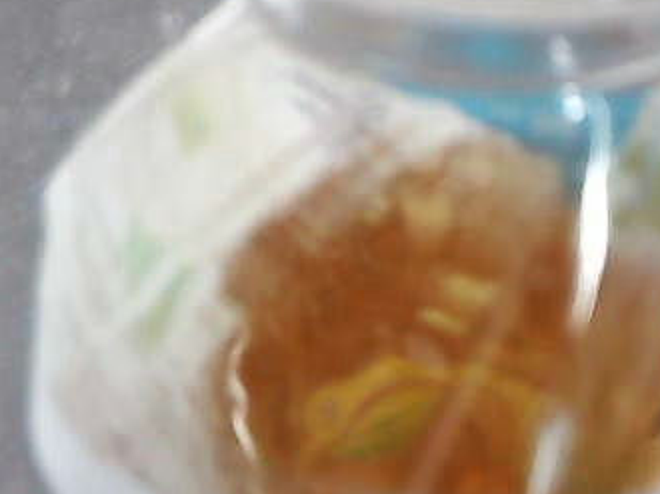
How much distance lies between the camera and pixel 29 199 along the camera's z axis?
0.465 meters

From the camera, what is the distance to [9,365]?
0.433 metres

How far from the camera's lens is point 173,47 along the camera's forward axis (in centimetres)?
46.2

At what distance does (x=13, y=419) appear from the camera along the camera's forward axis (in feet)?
1.383

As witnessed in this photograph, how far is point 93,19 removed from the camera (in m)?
0.491

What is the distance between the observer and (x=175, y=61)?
1.446 ft

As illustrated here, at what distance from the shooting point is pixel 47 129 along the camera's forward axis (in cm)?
47.7

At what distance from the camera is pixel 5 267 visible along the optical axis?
1.495 ft

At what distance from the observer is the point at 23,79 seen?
0.497 metres
